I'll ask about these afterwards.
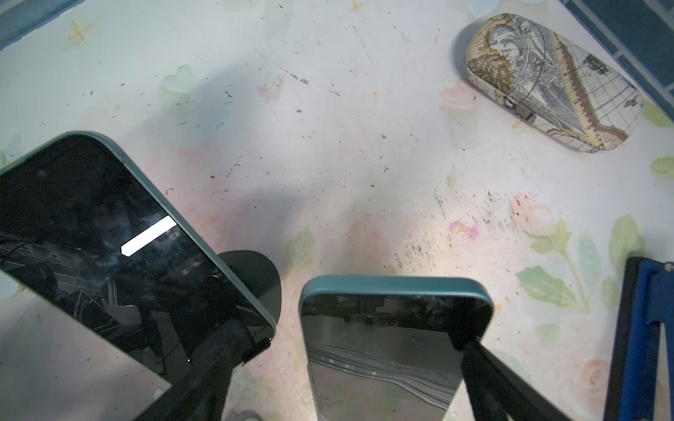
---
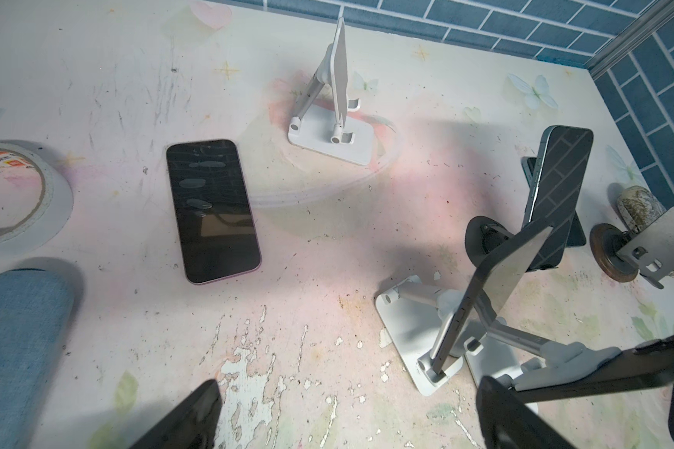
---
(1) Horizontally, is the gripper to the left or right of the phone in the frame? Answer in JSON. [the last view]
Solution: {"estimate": "right"}
